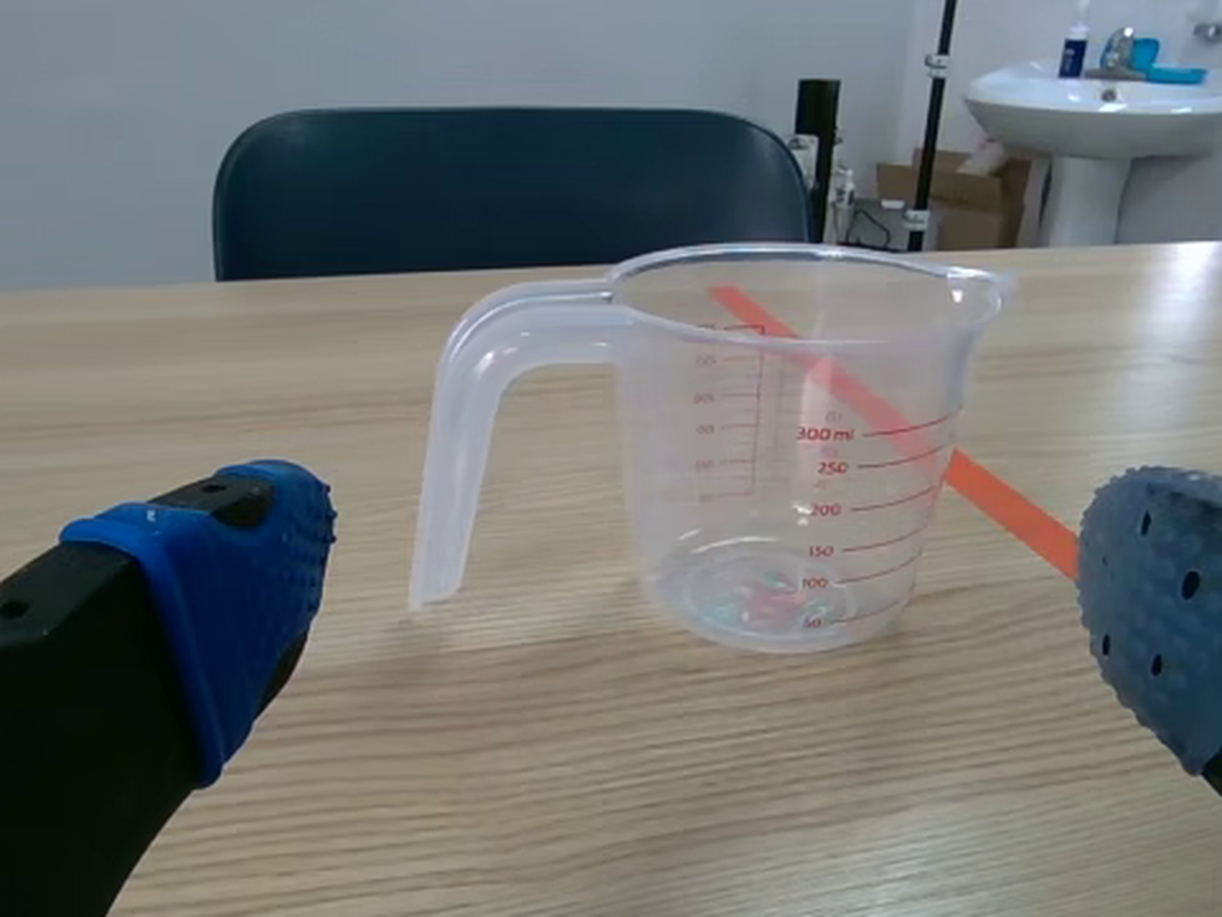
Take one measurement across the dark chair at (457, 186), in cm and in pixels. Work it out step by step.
Real size ≈ 43.3 cm
Opposite edges: (215, 198), (801, 171)
Size in pixels = √((801 - 215)² + (198 - 171)²) = 587 px
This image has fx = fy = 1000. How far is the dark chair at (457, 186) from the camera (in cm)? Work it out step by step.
Distance = focal length × real size / size in pixels = 1000 × 43.3 / 587 = 73.8 cm
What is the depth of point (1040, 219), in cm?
231.8
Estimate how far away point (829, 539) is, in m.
0.233
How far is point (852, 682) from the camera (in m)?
0.247
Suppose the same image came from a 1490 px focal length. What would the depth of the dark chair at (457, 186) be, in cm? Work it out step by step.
Distance = focal length × real size / size in pixels = 1490 × 43.3 / 587 = 109.9 cm
